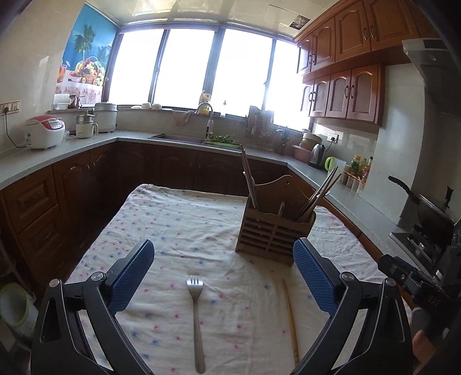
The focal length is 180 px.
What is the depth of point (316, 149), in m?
1.392
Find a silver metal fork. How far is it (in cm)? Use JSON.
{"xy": [197, 320], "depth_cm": 21.6}
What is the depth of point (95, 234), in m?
1.107
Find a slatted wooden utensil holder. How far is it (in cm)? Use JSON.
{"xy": [272, 233], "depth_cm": 35.1}
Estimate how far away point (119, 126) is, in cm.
172.9
